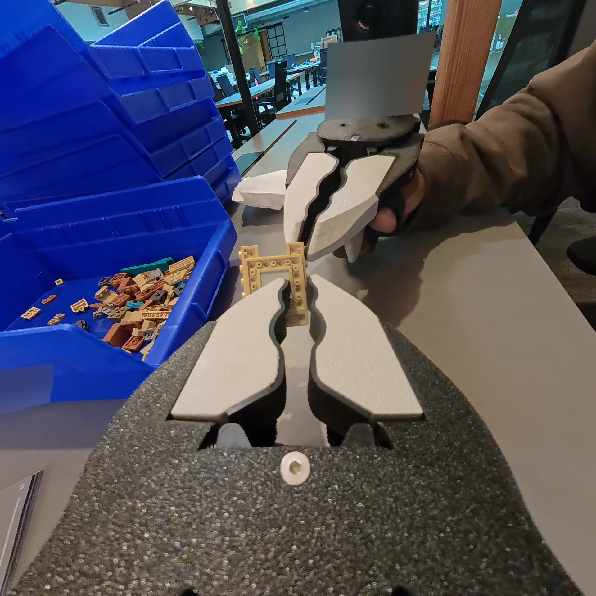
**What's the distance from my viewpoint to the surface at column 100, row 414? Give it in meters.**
0.200 meters

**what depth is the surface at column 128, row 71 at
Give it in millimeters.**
250 millimeters

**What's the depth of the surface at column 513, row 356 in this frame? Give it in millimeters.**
175 millimeters

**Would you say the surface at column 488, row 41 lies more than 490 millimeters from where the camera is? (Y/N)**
Y

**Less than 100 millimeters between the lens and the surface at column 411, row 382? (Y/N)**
Y

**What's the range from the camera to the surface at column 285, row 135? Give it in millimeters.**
1123 millimeters

